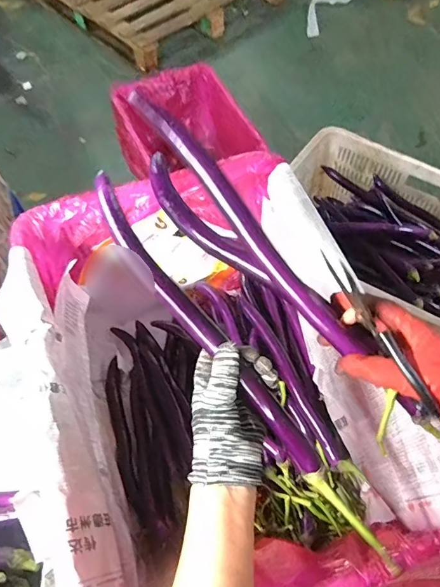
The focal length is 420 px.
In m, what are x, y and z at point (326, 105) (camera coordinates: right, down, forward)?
(0.506, -0.850, 2.131)

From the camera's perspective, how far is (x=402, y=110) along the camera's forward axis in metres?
2.024

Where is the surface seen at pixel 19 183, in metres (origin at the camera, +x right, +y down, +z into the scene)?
(-0.924, -0.476, 2.114)

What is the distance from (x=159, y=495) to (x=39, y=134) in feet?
6.682

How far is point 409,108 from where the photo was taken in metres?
2.134

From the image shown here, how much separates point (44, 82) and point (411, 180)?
6.591ft

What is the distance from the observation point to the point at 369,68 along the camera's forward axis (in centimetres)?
218.2

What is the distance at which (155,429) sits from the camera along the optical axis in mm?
730

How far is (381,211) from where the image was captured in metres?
1.049

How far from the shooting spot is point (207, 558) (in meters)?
0.324

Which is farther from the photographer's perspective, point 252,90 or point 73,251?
point 252,90

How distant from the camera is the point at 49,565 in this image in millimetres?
398

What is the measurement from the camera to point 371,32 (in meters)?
2.340

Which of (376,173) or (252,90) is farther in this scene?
(252,90)

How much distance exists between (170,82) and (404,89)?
44.10 inches

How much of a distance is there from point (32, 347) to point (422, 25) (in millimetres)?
2501

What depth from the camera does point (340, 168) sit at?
1.153 metres

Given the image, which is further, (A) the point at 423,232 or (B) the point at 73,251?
(A) the point at 423,232

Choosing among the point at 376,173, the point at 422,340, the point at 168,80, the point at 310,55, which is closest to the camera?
the point at 422,340

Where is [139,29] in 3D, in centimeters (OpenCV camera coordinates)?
(-36.9, -120.1, 224.3)

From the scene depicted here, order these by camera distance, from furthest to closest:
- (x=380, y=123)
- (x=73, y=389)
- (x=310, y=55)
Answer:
(x=310, y=55) → (x=380, y=123) → (x=73, y=389)

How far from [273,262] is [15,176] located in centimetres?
206.7

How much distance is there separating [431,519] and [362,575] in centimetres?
11.6
